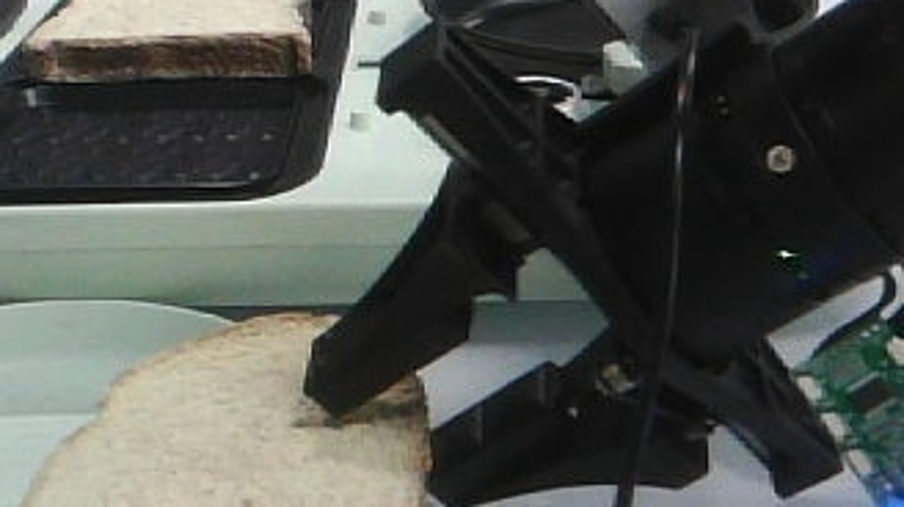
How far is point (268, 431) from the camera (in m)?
0.355
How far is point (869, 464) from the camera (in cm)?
29.5
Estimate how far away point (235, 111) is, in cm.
51.5
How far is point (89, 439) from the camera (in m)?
0.367
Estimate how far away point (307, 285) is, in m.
0.433
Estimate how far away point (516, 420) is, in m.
0.352
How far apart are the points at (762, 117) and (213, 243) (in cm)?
19.9
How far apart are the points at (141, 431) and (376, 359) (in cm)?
7.7
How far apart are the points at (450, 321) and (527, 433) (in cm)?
4.2
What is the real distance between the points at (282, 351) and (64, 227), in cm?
8.6
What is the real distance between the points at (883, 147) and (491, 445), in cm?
13.4
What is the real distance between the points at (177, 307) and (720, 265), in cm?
20.4
